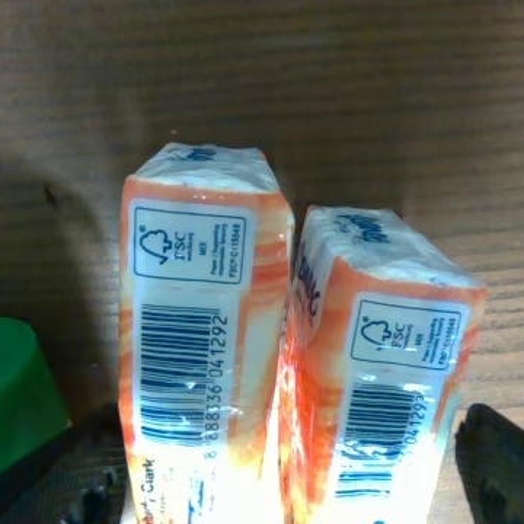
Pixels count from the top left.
If someone accidentally deleted half the image and the barcode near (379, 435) survived, which half went, left or right?
left
Would pulling the barcode to the left bring it closer to the centre of the photo?
yes
